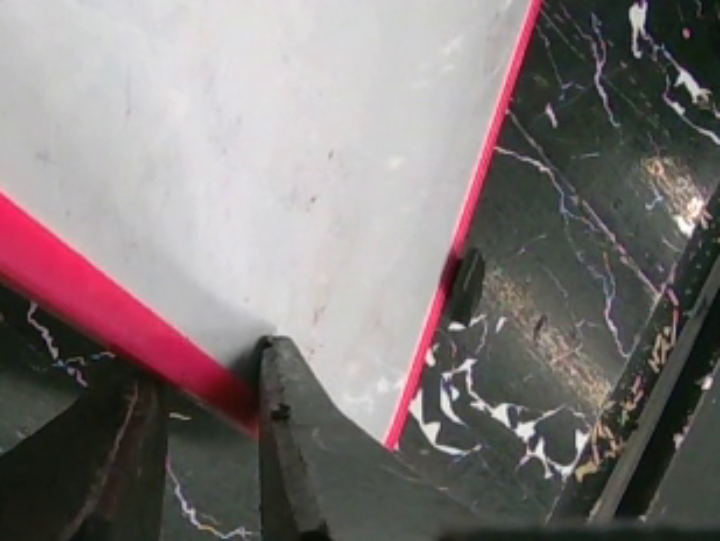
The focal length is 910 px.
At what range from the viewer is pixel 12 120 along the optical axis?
2.92 inches

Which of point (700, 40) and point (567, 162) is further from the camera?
point (700, 40)

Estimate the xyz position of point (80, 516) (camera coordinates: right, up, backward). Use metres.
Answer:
(-0.023, -0.021, -0.074)

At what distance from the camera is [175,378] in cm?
11.7

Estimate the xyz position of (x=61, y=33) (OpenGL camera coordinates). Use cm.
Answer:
(-2.7, 2.1, -7.8)

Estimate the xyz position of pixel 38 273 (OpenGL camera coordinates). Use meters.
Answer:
(-0.030, 0.000, -0.082)

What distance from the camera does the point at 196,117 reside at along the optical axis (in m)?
0.105

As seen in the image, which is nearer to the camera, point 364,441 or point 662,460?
point 364,441

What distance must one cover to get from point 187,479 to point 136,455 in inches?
6.49

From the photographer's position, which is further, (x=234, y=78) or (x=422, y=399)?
(x=422, y=399)

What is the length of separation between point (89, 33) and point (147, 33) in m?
0.010

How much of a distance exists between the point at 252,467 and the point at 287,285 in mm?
130

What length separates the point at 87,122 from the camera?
85mm

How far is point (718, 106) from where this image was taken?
0.397 meters

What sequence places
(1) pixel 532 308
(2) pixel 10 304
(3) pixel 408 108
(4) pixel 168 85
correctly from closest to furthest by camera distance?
(4) pixel 168 85 → (3) pixel 408 108 → (2) pixel 10 304 → (1) pixel 532 308

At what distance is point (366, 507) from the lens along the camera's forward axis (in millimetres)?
82

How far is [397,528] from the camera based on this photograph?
3.00 inches

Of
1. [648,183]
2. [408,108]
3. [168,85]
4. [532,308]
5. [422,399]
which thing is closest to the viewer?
[168,85]

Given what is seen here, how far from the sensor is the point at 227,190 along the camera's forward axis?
0.118 metres

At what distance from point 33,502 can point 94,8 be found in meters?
0.045

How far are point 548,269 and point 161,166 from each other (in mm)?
253

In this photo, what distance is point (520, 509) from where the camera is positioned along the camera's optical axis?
33.2 centimetres

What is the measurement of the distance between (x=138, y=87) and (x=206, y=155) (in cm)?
1.9
